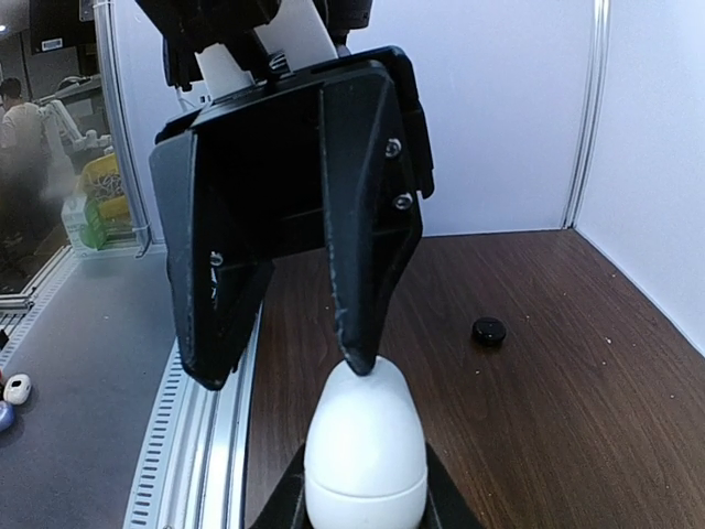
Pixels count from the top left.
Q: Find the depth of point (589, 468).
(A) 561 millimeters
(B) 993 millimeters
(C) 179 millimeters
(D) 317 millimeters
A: (D)
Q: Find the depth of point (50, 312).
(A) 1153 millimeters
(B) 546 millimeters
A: (B)
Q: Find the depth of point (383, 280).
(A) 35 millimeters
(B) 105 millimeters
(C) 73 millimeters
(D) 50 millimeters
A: (B)
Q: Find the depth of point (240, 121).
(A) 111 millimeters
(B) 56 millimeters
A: (A)
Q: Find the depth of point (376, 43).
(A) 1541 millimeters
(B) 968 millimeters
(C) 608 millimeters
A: (C)
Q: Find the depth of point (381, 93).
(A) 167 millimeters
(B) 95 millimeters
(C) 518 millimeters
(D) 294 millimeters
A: (B)
